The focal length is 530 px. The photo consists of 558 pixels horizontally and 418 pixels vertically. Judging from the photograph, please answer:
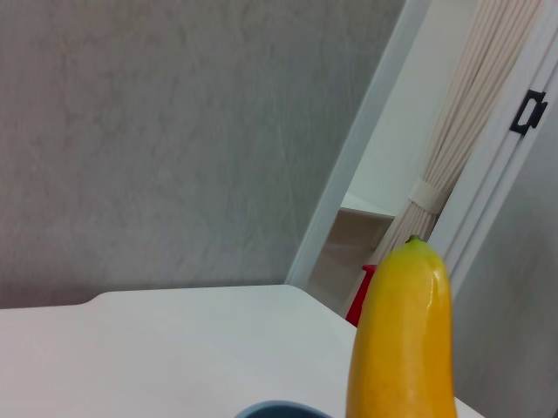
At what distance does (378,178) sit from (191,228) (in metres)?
1.21

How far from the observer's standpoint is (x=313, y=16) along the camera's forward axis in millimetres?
695

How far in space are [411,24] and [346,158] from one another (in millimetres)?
233

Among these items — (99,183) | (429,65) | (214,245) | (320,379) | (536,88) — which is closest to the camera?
(99,183)

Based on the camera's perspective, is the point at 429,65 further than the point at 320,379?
Yes

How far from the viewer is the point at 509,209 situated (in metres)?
1.47

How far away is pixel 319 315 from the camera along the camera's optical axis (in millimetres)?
885

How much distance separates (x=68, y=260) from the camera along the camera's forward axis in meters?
0.60

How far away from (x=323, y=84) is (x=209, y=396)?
1.510 feet

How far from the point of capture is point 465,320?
60.41 inches

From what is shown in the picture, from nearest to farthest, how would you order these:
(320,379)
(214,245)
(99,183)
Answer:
(99,183) → (320,379) → (214,245)

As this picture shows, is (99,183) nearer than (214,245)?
Yes

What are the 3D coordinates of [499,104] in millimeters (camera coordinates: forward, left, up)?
(1509, -636, 300)

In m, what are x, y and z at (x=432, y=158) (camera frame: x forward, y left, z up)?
(1.761, -0.524, 0.176)

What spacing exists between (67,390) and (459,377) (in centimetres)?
135.1

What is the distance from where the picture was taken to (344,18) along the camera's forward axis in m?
0.74

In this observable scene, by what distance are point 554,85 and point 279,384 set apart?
3.937 ft

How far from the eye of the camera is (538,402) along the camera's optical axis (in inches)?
60.94

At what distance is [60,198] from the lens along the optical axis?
0.55 meters

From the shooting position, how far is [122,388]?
510 mm

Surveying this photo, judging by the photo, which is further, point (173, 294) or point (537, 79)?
point (537, 79)

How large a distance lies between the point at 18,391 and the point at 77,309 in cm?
15.9

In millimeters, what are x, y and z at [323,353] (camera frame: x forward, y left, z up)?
(757, -72, -203)
